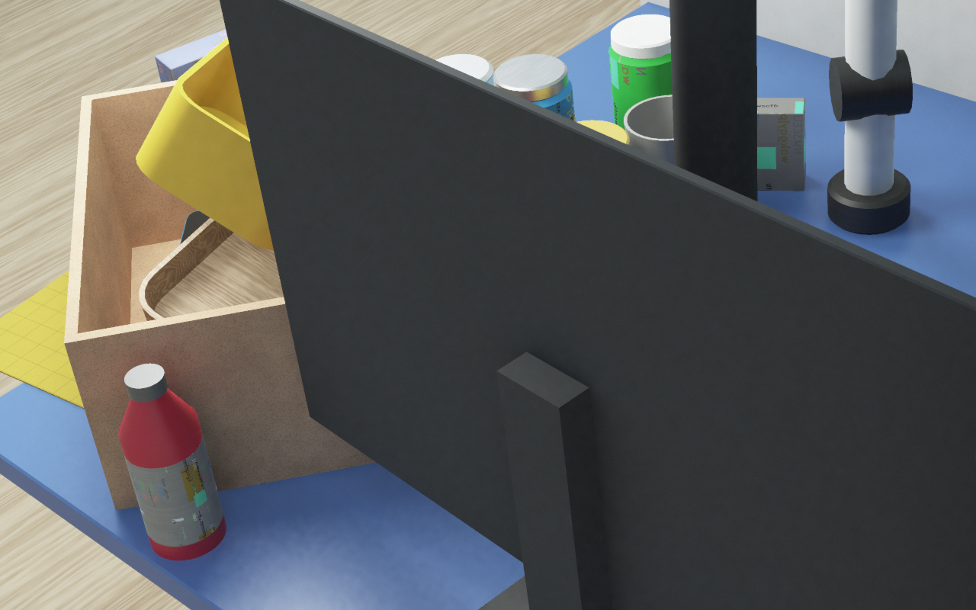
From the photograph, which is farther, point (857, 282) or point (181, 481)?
point (181, 481)

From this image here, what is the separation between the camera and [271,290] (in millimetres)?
1548

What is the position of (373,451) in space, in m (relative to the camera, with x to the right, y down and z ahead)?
(-0.086, 0.109, 1.356)

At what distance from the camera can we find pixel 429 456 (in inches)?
50.70

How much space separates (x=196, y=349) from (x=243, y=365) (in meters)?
0.040

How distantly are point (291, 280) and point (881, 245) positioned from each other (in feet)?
1.973

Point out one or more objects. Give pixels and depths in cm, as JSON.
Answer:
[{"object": "bottle", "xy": [169, 468], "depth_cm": 135.9}]

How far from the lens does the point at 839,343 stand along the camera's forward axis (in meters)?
0.888

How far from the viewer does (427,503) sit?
1.434m

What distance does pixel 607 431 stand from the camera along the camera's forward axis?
1090 millimetres

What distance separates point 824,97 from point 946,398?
3.519ft

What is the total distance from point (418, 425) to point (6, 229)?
2.190 metres

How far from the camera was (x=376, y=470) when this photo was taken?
1474 mm

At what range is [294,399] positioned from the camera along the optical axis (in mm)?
1431

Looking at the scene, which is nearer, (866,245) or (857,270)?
(857,270)

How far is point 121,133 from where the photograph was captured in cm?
171.2

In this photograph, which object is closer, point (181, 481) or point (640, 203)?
point (640, 203)

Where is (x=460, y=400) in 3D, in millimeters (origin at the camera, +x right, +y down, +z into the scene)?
(-18, 64, 1213)
